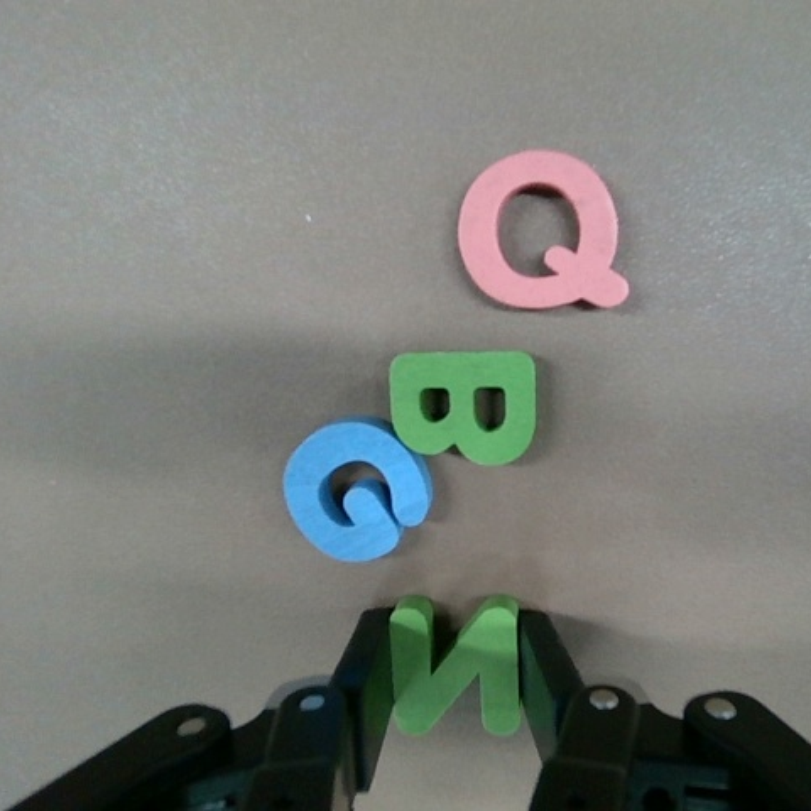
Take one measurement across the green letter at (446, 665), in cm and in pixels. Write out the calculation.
Real size: about 2.8 cm
Edge pixels: (392, 665), (517, 665)
Size in the image = 517 - 392 = 125 px
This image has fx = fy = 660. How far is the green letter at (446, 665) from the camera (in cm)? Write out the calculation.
Distance = focal length * real size / size in the image = 660 * 2.8 / 125 = 14.8 cm
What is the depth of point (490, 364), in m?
0.137
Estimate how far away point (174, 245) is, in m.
0.146
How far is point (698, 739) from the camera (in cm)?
10.2
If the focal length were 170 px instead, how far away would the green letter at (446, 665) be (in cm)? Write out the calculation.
Distance = focal length * real size / size in the image = 170 * 2.8 / 125 = 3.8 cm
